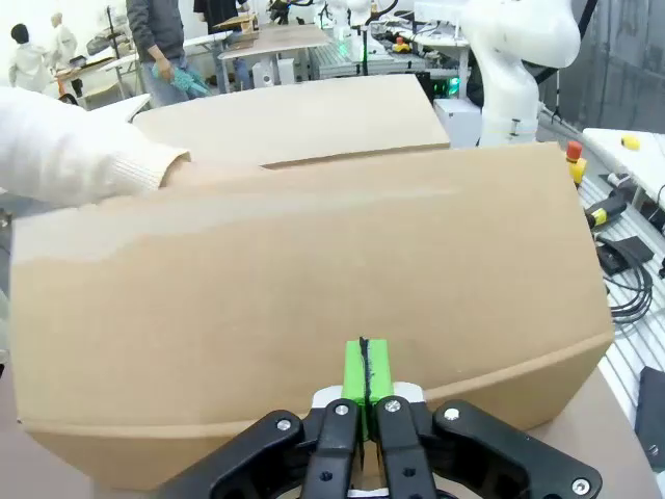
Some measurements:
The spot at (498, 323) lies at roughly 6.6 in from the camera.
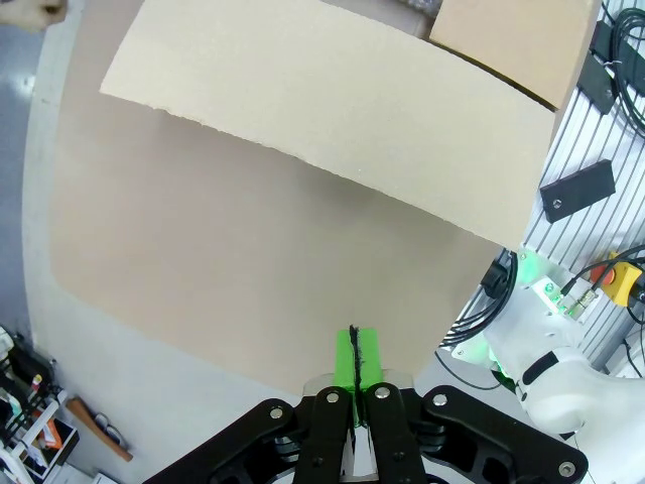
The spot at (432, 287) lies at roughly 17.0 in from the camera.
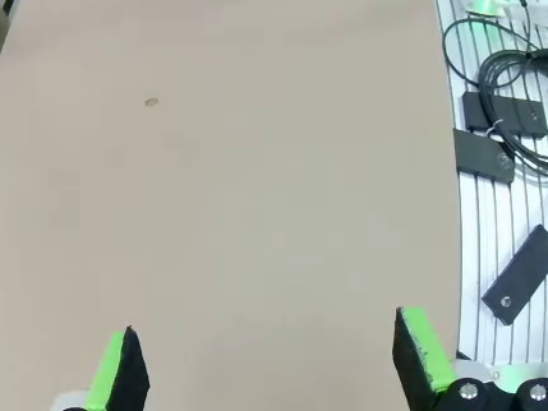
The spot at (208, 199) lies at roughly 19.5 in from the camera.
